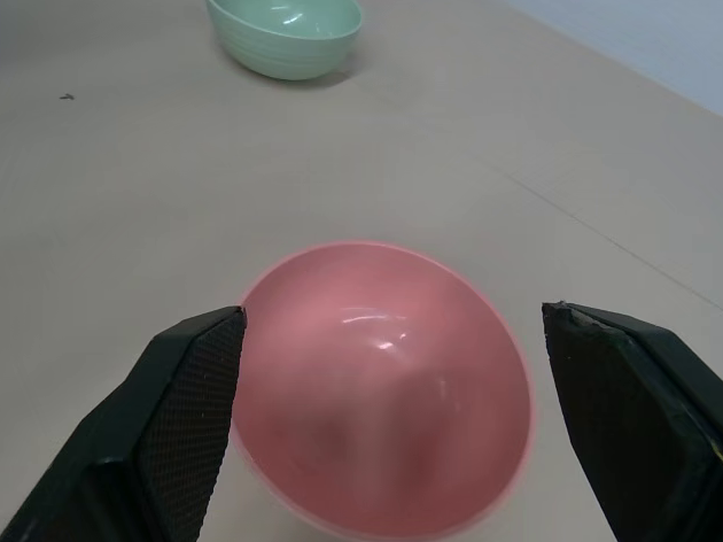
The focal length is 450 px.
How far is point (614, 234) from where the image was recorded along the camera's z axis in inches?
14.63

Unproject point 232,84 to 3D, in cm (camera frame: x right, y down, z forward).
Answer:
(-10.6, -15.3, 36.7)

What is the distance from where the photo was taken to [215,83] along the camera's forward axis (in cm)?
36.2

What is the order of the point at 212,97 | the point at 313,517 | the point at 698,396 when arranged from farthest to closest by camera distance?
the point at 212,97 → the point at 313,517 → the point at 698,396

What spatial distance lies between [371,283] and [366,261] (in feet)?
0.043

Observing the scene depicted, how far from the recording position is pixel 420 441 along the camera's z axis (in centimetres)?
21.3

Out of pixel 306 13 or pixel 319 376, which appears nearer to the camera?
pixel 319 376

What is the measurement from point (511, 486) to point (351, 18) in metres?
0.389

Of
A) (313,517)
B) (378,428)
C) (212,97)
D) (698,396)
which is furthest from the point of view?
(212,97)

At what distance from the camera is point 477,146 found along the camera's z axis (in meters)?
0.404

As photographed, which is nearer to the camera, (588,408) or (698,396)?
(698,396)

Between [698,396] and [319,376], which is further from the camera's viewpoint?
[319,376]

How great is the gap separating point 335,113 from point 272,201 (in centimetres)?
12.5

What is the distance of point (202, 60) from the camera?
1.239 ft

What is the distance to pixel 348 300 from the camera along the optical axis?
0.233 metres

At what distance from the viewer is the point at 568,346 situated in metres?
0.090

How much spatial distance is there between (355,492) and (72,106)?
311 millimetres

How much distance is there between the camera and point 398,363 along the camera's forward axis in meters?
0.233

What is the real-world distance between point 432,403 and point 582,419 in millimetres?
144

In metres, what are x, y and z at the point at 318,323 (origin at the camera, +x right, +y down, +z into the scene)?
(-0.022, 0.026, 0.230)

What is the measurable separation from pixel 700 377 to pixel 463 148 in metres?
0.355

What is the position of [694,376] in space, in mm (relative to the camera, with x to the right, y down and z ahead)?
(48, 15, 65)

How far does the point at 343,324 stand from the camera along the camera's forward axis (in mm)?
235
